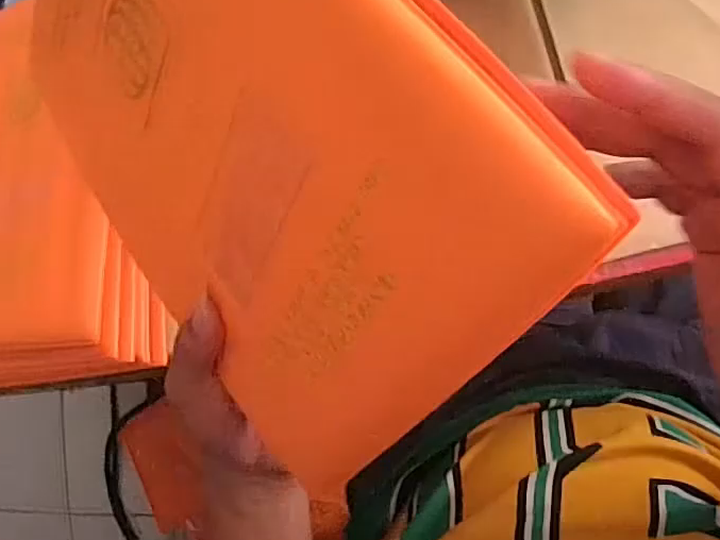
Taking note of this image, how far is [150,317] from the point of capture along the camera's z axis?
43.8 centimetres

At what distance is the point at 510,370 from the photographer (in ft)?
1.69

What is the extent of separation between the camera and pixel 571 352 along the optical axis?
49.4 centimetres

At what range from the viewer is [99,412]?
4.685 ft

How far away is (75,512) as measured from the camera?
141.3cm

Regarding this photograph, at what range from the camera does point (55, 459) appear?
147.3 centimetres

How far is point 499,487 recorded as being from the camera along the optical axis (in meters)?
0.37

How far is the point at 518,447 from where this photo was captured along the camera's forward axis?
39.2 centimetres
